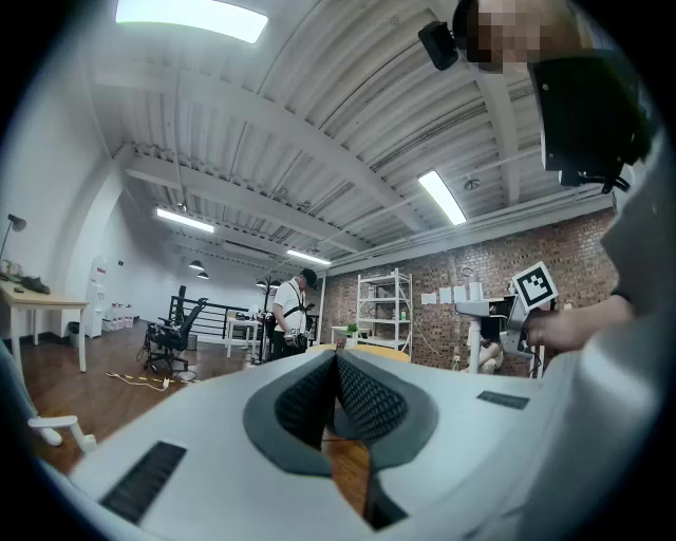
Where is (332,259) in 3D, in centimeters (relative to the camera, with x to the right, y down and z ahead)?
(-31.9, -33.8, 711.2)

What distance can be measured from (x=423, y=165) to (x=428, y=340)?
3657 mm

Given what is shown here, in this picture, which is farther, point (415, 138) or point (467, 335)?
point (467, 335)

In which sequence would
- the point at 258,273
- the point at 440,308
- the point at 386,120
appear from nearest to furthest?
1. the point at 386,120
2. the point at 440,308
3. the point at 258,273

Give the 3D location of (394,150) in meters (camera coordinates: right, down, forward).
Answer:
(0.837, -1.769, 2.043)

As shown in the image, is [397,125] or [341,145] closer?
[397,125]

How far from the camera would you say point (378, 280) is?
161.49 inches

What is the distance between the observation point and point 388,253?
4846mm

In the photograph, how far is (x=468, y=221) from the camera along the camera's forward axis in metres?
2.640

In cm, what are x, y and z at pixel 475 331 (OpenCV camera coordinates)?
(30.9, 14.6, 28.3)

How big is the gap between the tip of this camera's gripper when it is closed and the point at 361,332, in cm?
469.9

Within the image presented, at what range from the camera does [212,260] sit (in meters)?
6.126

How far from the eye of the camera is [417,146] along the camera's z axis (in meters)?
1.877

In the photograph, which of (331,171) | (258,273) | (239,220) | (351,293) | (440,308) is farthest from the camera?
(258,273)

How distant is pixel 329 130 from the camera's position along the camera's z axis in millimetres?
1825

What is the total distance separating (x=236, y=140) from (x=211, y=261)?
20.364 ft

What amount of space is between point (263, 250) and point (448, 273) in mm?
6312

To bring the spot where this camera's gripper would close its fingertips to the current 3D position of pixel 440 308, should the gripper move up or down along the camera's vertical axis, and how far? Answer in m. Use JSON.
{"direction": "down", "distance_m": 0.901}

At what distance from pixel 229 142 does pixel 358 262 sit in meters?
4.993

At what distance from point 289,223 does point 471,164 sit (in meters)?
3.784

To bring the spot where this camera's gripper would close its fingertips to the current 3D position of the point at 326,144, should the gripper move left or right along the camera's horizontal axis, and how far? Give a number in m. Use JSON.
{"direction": "left", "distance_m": 0.178}

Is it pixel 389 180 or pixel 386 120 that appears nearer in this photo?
pixel 386 120

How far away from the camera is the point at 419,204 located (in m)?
3.164

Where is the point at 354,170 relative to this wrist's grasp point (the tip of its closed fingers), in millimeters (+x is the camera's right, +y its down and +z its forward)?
(212, -1467, 2022)

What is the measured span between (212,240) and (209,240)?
203mm

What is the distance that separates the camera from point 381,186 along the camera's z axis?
2.542 meters

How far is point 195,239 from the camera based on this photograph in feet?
17.421
